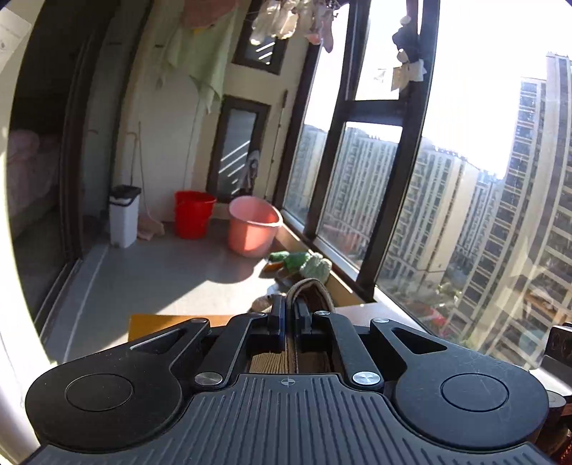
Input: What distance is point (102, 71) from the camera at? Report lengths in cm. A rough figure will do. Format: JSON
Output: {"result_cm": 138}
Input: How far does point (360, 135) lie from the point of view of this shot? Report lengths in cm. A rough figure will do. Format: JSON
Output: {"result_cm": 161}
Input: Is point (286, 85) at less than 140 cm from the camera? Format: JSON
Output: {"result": false}
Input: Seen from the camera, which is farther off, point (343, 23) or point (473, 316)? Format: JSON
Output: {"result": "point (343, 23)"}
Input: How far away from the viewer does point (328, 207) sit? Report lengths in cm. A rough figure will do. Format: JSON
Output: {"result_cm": 192}
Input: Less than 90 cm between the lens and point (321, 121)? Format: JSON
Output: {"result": false}
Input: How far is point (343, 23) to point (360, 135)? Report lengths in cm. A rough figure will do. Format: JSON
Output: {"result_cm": 97}
